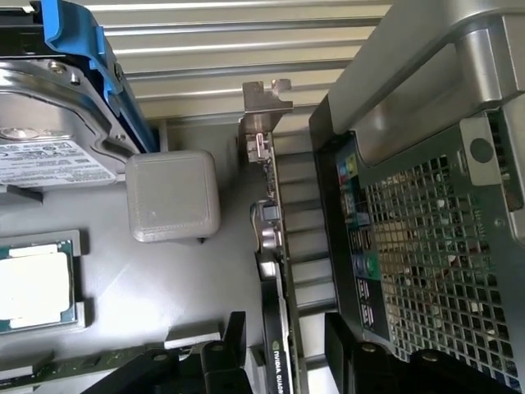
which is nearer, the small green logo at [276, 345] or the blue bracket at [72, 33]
The blue bracket.
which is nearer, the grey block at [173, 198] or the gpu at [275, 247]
The grey block.
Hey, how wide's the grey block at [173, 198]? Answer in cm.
2.9cm.
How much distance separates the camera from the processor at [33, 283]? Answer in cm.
20.4cm.
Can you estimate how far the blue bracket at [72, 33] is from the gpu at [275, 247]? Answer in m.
0.120m.
